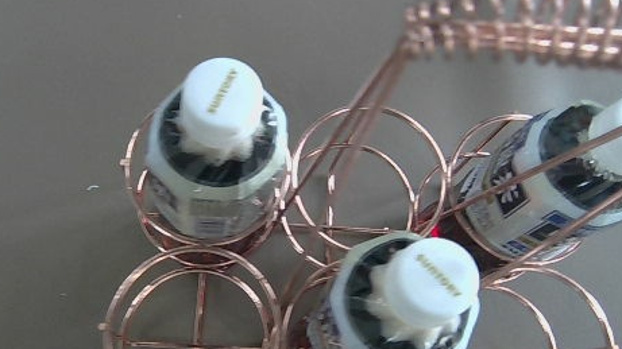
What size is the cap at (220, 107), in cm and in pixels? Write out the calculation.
True size ≈ 4.0 cm
Edge pixels: (216, 149), (226, 58)
Apparent size = sqrt((226 - 216)^2 + (149 - 58)^2) = 92 px
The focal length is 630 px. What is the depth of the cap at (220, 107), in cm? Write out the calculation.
Depth = focal length * true size / apparent size = 630 * 4.0 / 92 = 27.4 cm
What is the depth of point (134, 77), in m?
0.48
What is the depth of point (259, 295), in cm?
43.9
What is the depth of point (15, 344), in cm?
41.6
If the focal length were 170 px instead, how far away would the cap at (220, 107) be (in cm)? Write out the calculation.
Depth = focal length * true size / apparent size = 170 * 4.0 / 92 = 7.4 cm
